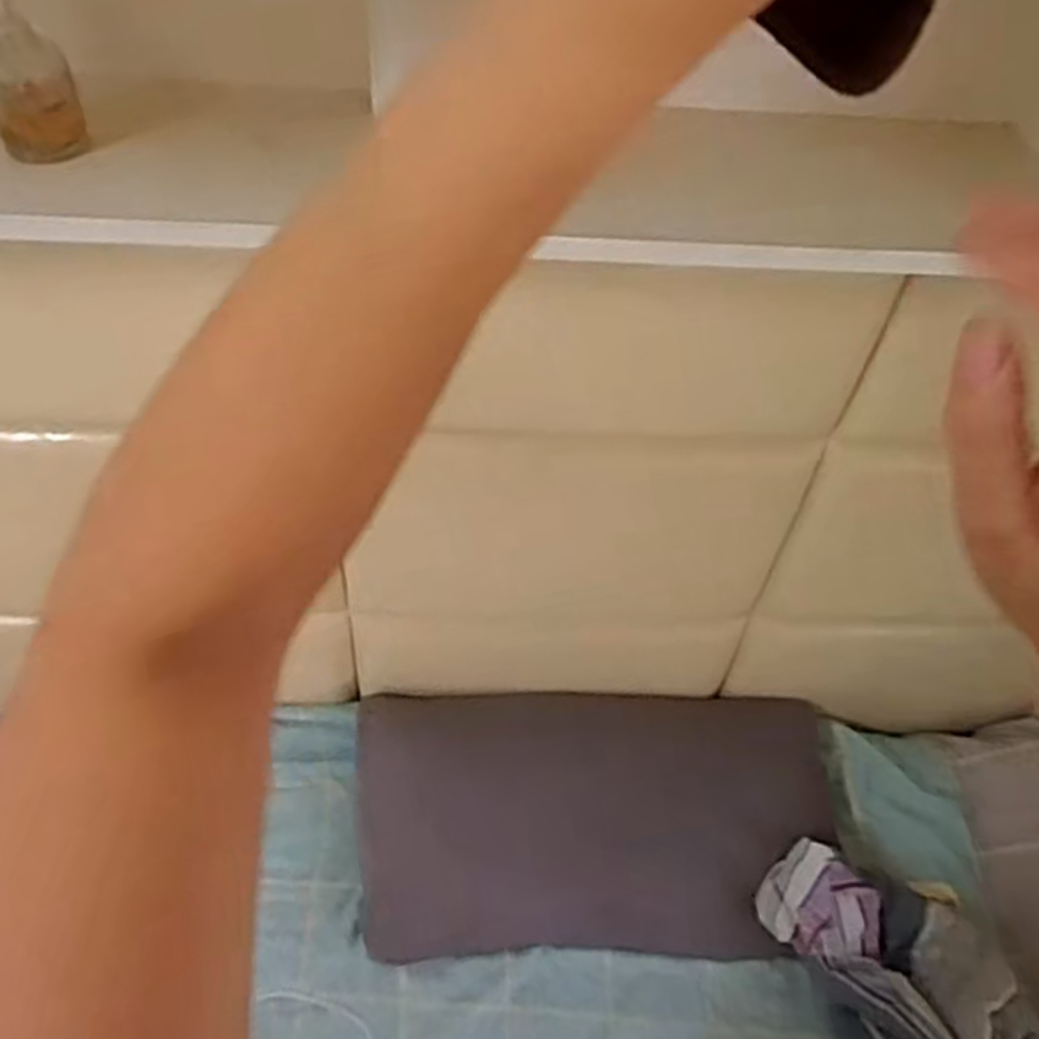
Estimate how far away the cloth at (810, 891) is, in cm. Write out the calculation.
Edges: (755, 898), (881, 898)
Physical span ≈ 18.1 cm
Span in the image = 881 - 755 = 126 px
Focal length ≈ 910 px
Depth = focal length · physical span / span in the image = 910 · 18.1 / 126 = 130.7 cm
